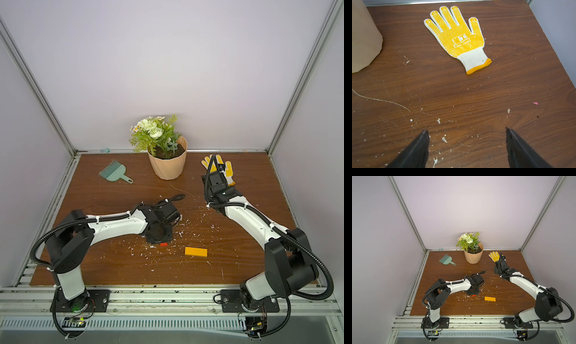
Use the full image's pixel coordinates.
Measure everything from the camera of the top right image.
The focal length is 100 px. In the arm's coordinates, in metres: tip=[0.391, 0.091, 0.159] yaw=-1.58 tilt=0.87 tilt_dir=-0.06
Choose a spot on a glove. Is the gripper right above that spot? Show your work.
Glove: at (456, 35)
Going straight down, the gripper lands at: (461, 129)
Offset right in the image ≈ -0.019 m
Offset up in the image ≈ 0.232 m
Image right, in the arm's axes = (cos(yaw), sin(yaw)) = (cos(-1.58), sin(-1.58)) = (-0.009, -1.000)
Image up, in the arm's axes = (-sin(yaw), cos(yaw)) = (1.000, -0.009)
Move = offset right * image right + offset up * image up = -0.019 * (-0.009, -1.000) + 0.232 * (1.000, -0.009) = (0.232, 0.017) m
Target = tip + move = (0.391, 0.091) + (0.232, 0.017) = (0.623, 0.108) m
Distance to move = sqrt(0.232^2 + 0.017^2) = 0.233 m
Lined up (within 0.02 m)? 0.233 >= 0.02, so no
